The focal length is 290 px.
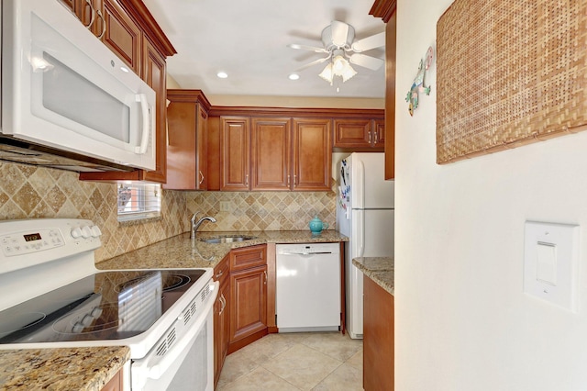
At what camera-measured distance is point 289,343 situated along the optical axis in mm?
2592

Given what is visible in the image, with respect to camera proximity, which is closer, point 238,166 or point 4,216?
point 4,216

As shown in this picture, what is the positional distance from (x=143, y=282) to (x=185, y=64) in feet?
6.46

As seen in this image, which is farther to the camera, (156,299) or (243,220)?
(243,220)

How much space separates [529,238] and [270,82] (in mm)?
2737

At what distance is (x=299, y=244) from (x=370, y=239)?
0.65 m

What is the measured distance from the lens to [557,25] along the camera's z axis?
17.6 inches

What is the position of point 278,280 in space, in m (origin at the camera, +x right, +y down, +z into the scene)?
(-0.14, 0.80, 2.72)

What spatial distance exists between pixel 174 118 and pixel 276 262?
5.16ft

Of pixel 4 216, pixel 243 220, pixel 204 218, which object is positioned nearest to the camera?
pixel 4 216

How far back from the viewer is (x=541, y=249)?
491 millimetres

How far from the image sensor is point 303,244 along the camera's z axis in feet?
8.94

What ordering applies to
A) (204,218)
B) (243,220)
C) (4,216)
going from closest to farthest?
(4,216)
(204,218)
(243,220)

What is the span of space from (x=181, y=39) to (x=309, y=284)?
2292mm

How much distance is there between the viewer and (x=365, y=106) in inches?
134

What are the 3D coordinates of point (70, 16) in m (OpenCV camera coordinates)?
(-0.63, -0.51, 0.82)

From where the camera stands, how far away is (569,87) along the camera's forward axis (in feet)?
1.41

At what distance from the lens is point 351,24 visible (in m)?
1.96

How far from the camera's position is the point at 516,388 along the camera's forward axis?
1.80 feet

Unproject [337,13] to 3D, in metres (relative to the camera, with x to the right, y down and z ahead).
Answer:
(0.28, -1.15, 1.83)

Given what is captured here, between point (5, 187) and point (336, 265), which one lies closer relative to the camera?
point (5, 187)

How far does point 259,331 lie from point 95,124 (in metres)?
2.30

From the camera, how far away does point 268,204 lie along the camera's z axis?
130 inches
